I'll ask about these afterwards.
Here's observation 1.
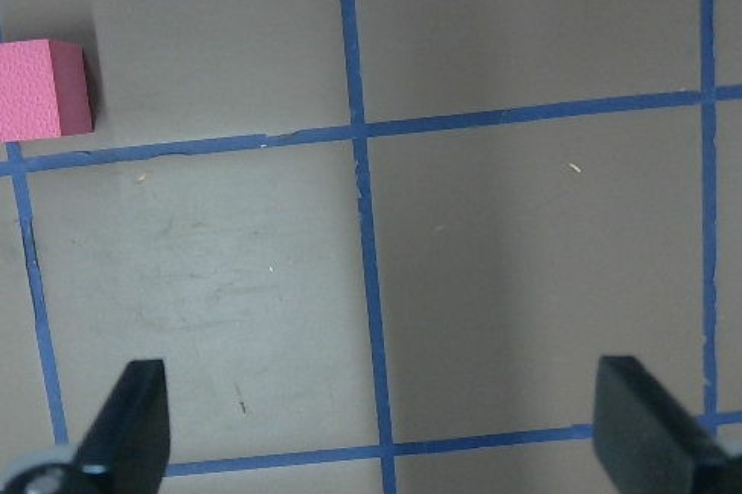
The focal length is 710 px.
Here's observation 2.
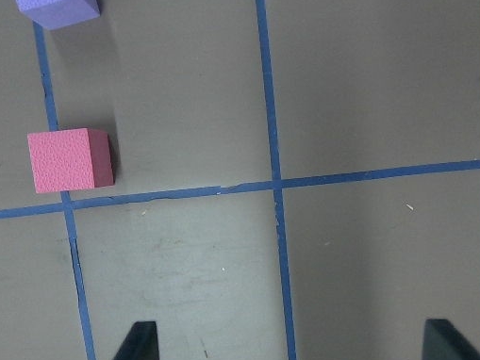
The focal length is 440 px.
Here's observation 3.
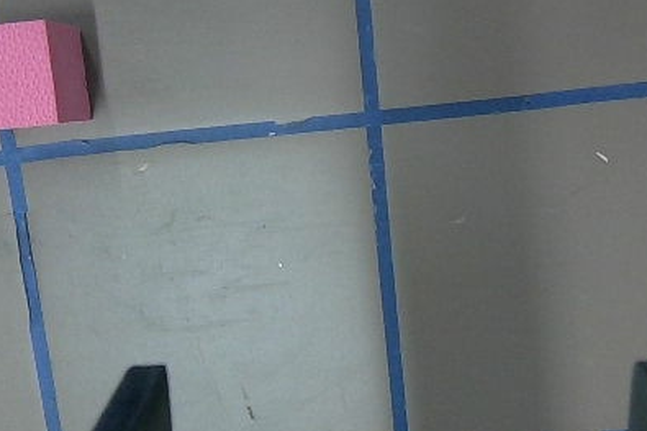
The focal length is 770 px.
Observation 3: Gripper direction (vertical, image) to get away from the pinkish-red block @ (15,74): down.
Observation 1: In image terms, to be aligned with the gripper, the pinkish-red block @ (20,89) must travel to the right.
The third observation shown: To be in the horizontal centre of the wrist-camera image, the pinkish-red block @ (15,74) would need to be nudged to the right.
